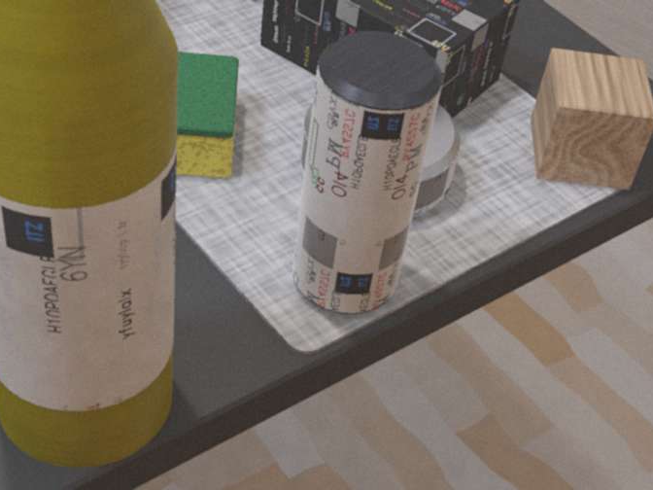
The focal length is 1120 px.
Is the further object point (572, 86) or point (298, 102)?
point (298, 102)

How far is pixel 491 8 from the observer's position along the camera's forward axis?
0.645 m

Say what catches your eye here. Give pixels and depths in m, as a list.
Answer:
- block [592,119]: 0.603 m
- can [362,168]: 0.477 m

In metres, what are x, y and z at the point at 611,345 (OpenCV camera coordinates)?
(0.411, 0.145, 1.608)

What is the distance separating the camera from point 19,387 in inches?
17.42

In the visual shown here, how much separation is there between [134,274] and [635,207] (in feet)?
1.125

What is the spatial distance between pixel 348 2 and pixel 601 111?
15.4 centimetres

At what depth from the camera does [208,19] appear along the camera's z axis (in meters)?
0.712

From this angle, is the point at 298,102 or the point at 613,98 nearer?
the point at 613,98

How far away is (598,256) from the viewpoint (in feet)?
5.702

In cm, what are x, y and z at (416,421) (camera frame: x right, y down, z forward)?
(11.9, 23.3, 147.6)

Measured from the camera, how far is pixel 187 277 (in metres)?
0.557

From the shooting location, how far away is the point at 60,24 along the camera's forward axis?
0.333 metres

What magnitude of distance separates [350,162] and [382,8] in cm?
18.6

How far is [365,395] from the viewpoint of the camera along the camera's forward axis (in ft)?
4.913

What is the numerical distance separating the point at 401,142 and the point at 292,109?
0.649 feet

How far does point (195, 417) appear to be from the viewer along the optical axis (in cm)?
49.8

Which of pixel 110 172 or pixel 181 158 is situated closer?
pixel 110 172
